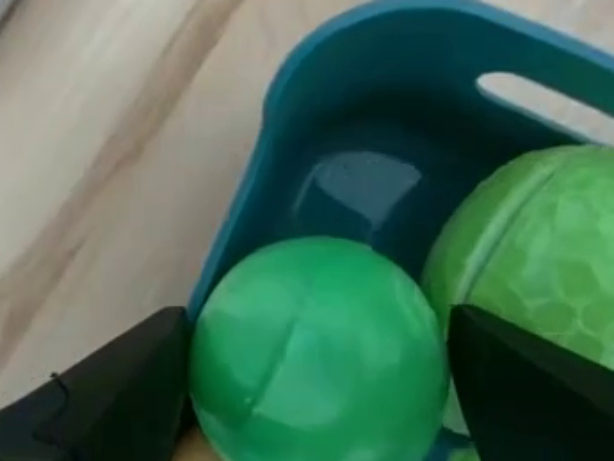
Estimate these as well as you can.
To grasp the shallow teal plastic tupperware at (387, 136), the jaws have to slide right.
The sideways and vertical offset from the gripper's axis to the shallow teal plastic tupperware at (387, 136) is 1.9 cm to the right and 2.9 cm up.
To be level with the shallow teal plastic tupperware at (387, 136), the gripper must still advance 3.8 cm.
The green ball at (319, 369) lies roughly 2.8 cm from the fingertips.
